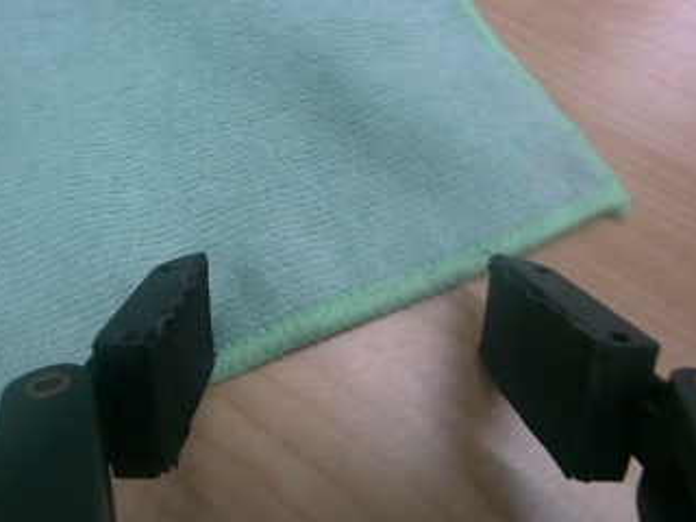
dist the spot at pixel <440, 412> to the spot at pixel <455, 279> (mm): 31
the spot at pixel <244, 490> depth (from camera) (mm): 95
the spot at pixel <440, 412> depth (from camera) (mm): 104
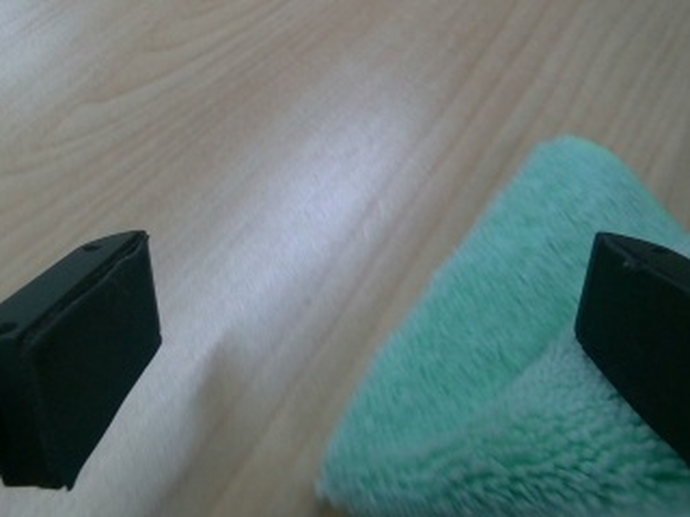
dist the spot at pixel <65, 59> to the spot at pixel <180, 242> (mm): 84
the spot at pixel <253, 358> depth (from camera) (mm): 136
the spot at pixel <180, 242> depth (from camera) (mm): 146
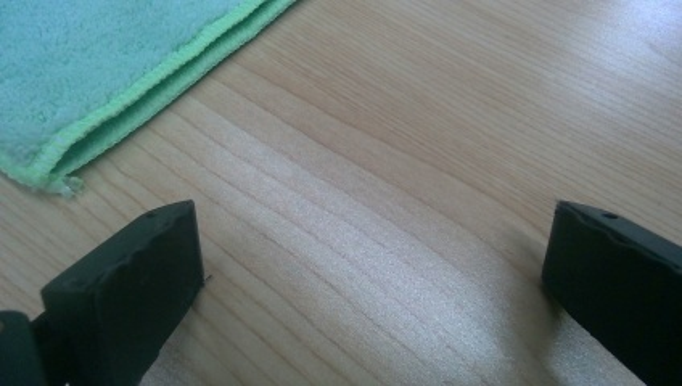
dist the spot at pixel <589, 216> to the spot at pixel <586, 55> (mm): 95
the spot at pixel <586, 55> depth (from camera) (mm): 133
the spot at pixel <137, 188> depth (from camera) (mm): 108
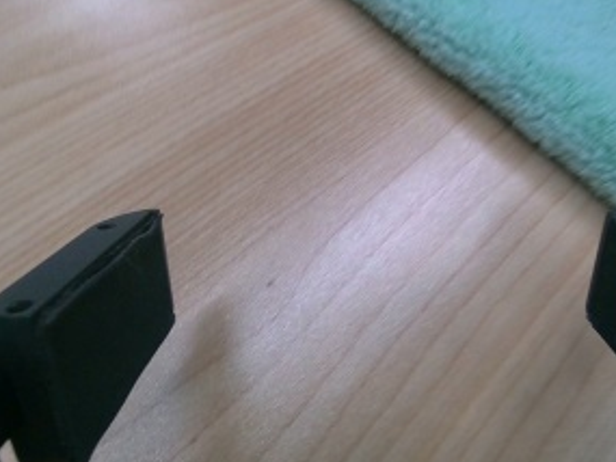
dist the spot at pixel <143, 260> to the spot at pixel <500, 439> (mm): 87
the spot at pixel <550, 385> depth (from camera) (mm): 107
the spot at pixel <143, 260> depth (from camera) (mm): 87
